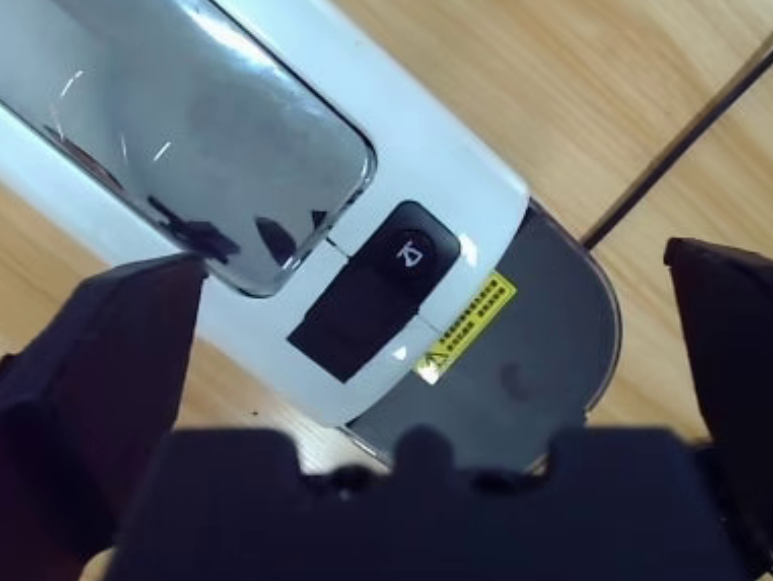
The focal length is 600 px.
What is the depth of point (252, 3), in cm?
14.4
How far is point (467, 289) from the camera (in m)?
0.15
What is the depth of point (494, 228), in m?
0.16
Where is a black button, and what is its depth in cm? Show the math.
Location: (410, 252)
Endpoints: (380, 254), (435, 254)
Size in the image = 435 - 380 = 55 px
Physical size ≈ 1.4 cm
Depth = focal length · physical size / size in the image = 600 · 1.4 / 55 = 15.3 cm
